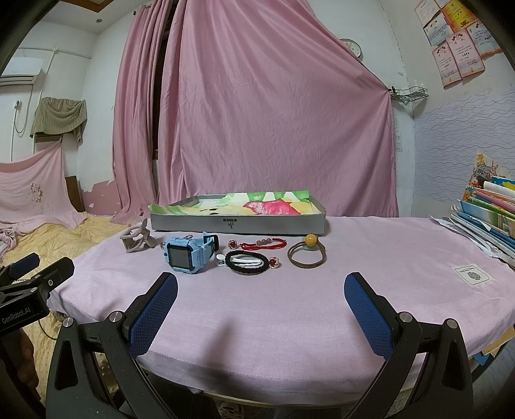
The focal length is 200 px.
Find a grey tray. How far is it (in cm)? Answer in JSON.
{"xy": [233, 224], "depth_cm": 34.0}
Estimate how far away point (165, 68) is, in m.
1.03
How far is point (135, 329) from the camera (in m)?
0.06
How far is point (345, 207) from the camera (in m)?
1.09
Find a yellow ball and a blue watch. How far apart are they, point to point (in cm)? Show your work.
Yellow ball: at (312, 239), depth ≈ 27.4 cm
Blue watch: at (186, 255), depth ≈ 22.0 cm
Gap across the image ≈ 16.1 cm
Depth gap = 27.4 - 22.0 = 5.4 cm
Straight-line distance = sqrt(gap across the image^2 + depth gap^2) = sqrt(16.1^2 + 5.4^2) = 17.0 cm
